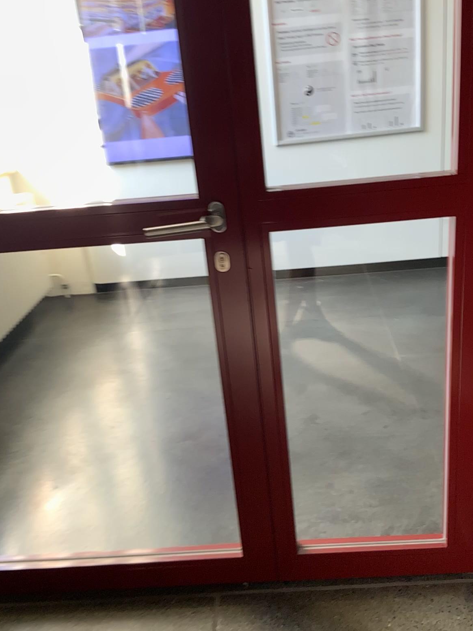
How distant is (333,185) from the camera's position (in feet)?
4.71

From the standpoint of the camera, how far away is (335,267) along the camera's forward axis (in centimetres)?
427

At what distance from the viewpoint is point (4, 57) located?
3.89 metres

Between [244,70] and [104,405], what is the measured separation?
75.3 inches

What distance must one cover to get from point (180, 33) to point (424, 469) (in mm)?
1620

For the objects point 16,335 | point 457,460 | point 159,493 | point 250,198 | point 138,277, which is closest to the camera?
point 250,198

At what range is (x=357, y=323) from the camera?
348 centimetres

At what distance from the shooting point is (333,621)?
1.67 meters

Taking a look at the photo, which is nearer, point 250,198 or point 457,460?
point 250,198

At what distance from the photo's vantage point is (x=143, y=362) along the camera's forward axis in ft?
10.7

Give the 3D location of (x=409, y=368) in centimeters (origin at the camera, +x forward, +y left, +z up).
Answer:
(295, -79, -24)

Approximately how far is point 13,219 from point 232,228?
49 centimetres

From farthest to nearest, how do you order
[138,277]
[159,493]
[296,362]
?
[138,277], [296,362], [159,493]

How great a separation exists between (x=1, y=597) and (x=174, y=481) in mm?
667

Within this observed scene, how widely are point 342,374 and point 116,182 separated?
196 cm

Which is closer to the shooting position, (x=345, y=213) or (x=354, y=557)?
(x=345, y=213)

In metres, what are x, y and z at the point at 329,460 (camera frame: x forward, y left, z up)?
(2.34, -0.34, -0.52)

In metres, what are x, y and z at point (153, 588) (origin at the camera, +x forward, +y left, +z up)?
(1.84, 0.24, -0.77)

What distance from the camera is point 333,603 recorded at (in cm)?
173

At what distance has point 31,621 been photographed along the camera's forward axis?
1.79 metres

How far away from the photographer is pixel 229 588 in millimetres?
1819

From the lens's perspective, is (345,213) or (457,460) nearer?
(345,213)

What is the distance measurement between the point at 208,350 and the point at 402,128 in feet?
5.92
